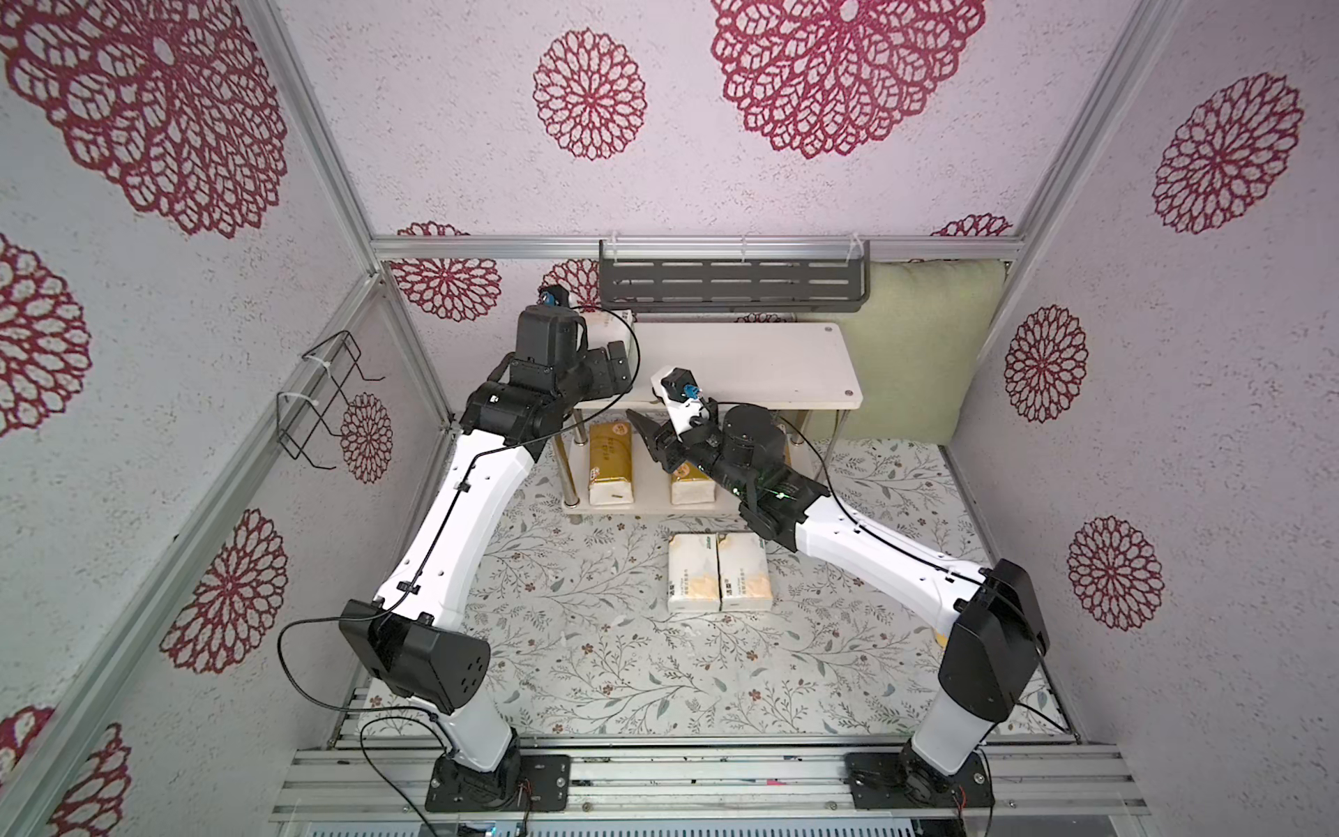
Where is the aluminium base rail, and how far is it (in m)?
(371, 786), 0.755 m
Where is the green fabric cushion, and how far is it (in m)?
(910, 350), 1.001 m
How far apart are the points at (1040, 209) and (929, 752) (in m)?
0.89
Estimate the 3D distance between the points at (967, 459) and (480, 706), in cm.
111.1
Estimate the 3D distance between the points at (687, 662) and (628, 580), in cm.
18.4
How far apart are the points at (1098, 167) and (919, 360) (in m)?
0.38
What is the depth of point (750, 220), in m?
0.94
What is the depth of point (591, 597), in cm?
94.7
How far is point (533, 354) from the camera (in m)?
0.54
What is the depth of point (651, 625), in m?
0.91
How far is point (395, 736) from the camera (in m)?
0.81
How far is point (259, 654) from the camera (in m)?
0.72
